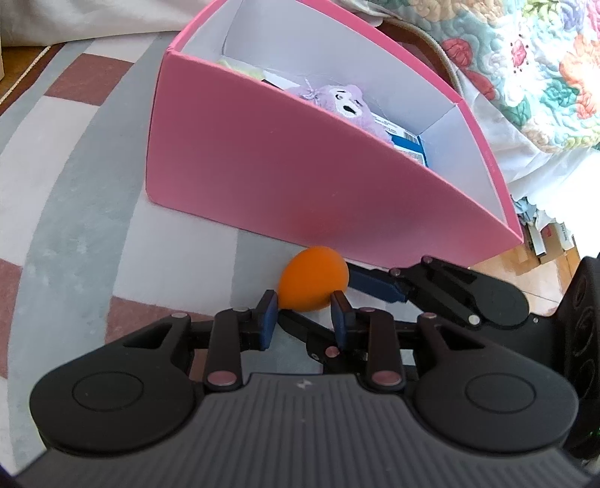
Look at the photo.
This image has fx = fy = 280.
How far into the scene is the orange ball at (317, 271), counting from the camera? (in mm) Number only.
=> 152
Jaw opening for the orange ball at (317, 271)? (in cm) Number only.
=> 3.9
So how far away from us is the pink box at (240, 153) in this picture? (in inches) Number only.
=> 4.7
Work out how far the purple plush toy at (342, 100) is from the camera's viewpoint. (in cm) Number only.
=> 23.8
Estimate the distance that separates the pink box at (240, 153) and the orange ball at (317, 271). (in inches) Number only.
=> 2.9
